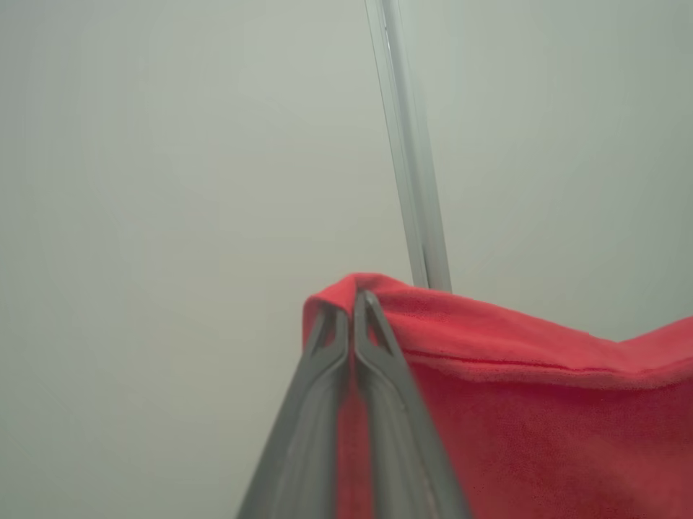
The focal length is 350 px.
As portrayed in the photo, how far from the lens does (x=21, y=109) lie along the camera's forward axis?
35.6 cm

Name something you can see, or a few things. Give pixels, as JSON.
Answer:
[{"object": "garment", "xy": [546, 404]}]

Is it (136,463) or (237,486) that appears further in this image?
(237,486)

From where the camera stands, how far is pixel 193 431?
1.451 feet

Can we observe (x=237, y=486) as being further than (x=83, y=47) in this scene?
Yes

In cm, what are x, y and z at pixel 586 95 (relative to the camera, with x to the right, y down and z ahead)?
(44.5, -30.6, 64.2)

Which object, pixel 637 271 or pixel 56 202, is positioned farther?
pixel 637 271

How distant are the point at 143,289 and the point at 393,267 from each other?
34.6cm

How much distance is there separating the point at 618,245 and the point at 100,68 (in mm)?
886

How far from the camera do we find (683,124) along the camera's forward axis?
0.74 m

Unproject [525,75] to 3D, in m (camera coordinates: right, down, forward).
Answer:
(0.306, -0.317, 0.602)

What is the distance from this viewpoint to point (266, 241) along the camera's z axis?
1.577ft

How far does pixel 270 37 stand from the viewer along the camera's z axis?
0.46m

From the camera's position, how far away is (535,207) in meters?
0.62

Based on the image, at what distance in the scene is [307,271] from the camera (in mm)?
506

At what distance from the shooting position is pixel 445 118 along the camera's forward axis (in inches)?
22.04

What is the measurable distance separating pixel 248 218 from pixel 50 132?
0.719 ft

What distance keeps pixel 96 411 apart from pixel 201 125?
356mm
